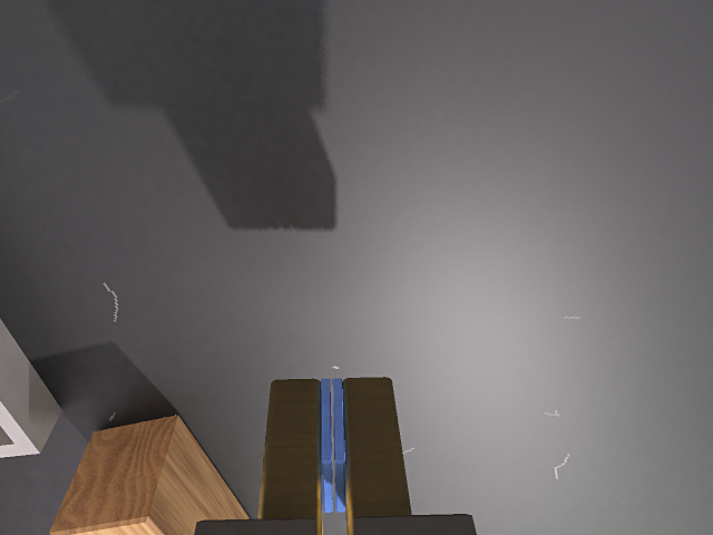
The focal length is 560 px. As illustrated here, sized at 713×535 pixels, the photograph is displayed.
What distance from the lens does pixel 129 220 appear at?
16.7 centimetres

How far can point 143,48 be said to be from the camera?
0.139 metres

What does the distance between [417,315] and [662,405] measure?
107 millimetres

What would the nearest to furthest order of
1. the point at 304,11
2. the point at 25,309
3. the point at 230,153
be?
the point at 304,11 < the point at 230,153 < the point at 25,309

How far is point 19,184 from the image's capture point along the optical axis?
159mm

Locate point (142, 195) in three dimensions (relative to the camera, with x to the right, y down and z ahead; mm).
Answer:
(-63, -21, 163)

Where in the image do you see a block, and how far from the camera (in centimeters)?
[144, 484], 19.4 centimeters

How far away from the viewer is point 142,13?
134mm

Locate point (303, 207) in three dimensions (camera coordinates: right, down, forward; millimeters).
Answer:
(-16, -18, 167)

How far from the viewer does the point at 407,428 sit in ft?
0.742

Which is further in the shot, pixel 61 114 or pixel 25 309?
pixel 25 309

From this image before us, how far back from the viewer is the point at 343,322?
0.193m

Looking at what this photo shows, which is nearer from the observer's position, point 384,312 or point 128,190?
point 128,190

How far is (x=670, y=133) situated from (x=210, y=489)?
20.7 cm

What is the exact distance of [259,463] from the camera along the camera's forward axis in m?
0.238

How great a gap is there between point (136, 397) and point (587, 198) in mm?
174

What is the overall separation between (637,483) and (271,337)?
0.579 feet

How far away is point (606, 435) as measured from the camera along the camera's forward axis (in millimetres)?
231
